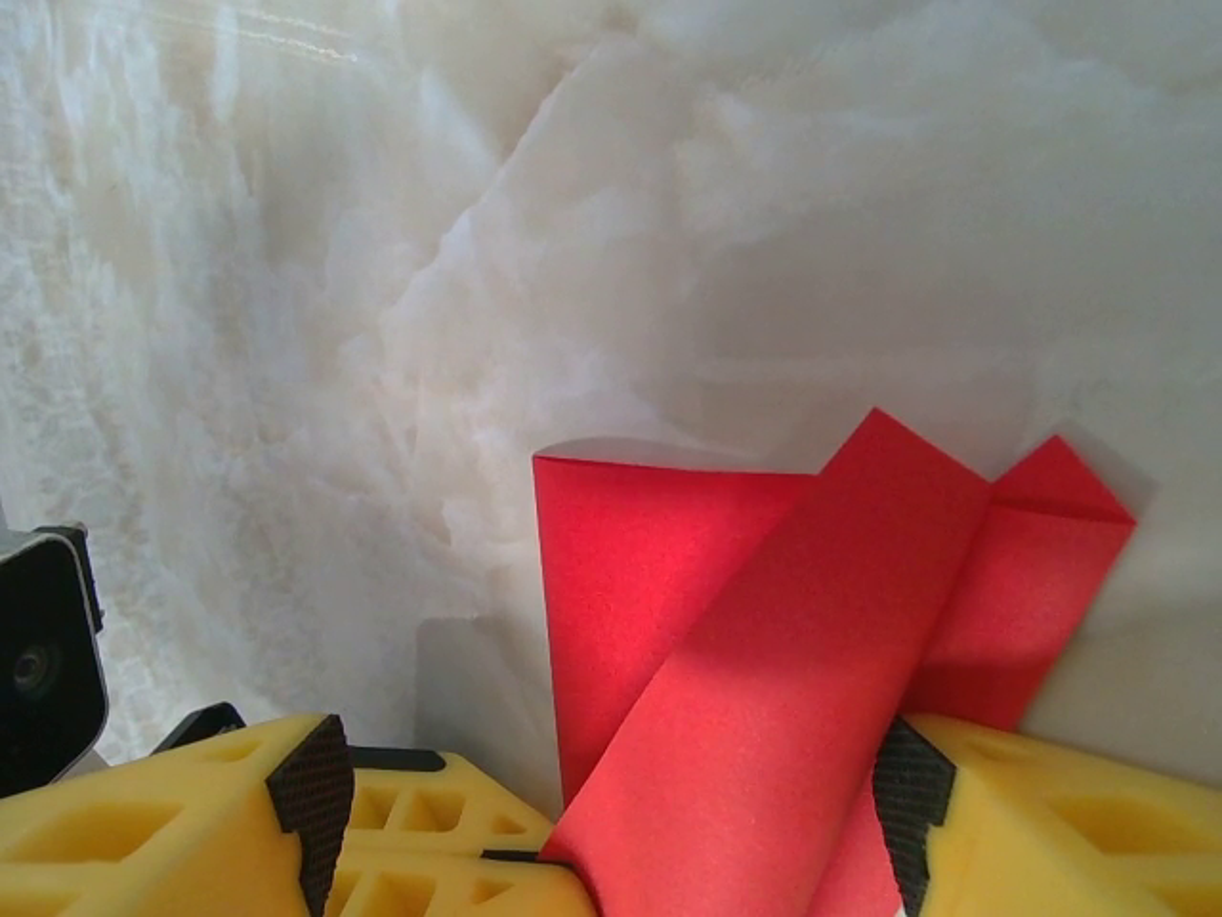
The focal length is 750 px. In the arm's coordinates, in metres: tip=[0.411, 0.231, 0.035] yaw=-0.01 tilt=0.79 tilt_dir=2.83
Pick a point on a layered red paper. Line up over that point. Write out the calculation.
Layered red paper: pixel (749, 621)
Spot straight below the gripper: (665, 719)
Offset right in the image: about 0.010 m
Offset up in the image: about 0.016 m
Image right, in the arm's axes = (cos(yaw), sin(yaw)) = (cos(-0.01), sin(-0.01)) = (1.000, -0.010)
Image up, in the arm's axes = (-sin(yaw), cos(yaw)) = (0.010, 1.000)
Move = offset right * image right + offset up * image up = 0.010 * (1.000, -0.010) + 0.016 * (0.010, 1.000) = (0.010, 0.016) m
New position = tip + move = (0.411, 0.231) + (0.010, 0.016) = (0.421, 0.247) m
Distance to move = sqrt(0.010^2 + 0.016^2) = 0.019 m
Lined up already (within 0.02 m)? 0.019 < 0.02, so yes
